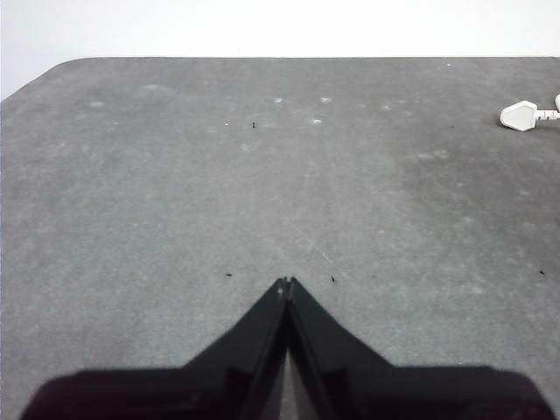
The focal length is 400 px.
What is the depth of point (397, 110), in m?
0.503
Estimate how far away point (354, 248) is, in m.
0.296
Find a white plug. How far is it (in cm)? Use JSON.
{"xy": [523, 115], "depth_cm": 45.6}
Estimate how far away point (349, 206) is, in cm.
33.9
